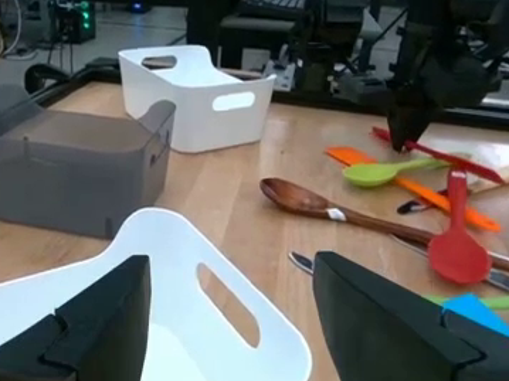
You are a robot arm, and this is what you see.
Operator: After a horizontal flip of the picture, would the wooden spoon at pixel (x=291, y=197) sit further to the right or left than the red spoon at pixel (x=458, y=257)?
Robot: Right
Operator: Would light from a torch held at the wooden spoon at pixel (x=291, y=197) have to travel left or right across the picture to reach the yellow spoon at pixel (x=373, y=174)?
Robot: Right
Operator: Say someone nudges the yellow spoon at pixel (x=373, y=174) straight toward the middle of the picture. Would it slide right or left?
Robot: Left
Operator: In the camera view, is neither 'the gripper is left of the red spoon at pixel (x=458, y=257)' nor 'the red spoon at pixel (x=458, y=257) is right of the gripper' false?
Robot: Yes
